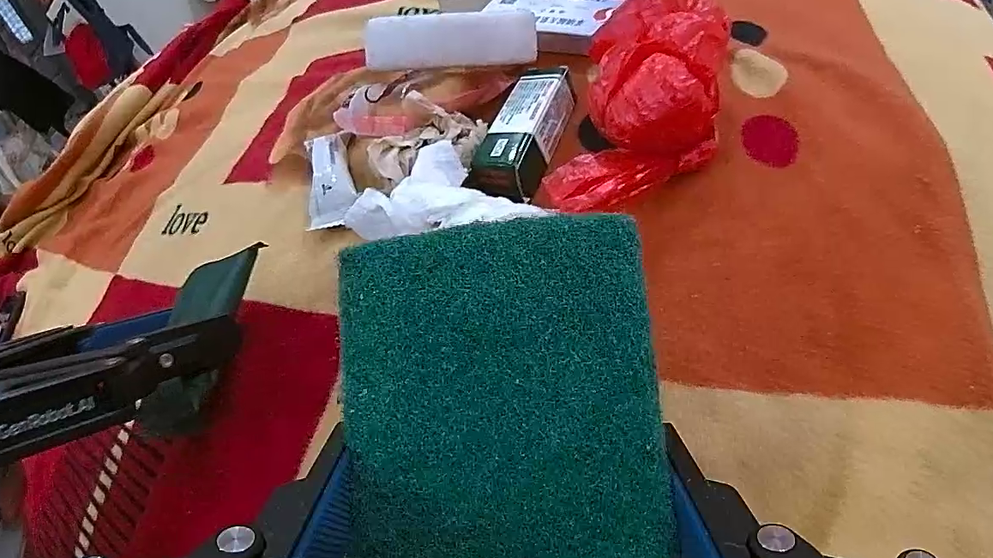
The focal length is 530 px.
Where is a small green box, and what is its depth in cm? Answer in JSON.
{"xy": [517, 149], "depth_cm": 22.0}
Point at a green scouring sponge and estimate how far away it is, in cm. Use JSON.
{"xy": [513, 555], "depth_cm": 9.2}
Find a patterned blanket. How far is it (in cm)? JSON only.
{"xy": [899, 335], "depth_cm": 13.8}
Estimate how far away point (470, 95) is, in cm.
25.4
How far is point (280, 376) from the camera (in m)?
0.213
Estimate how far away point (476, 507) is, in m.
0.096
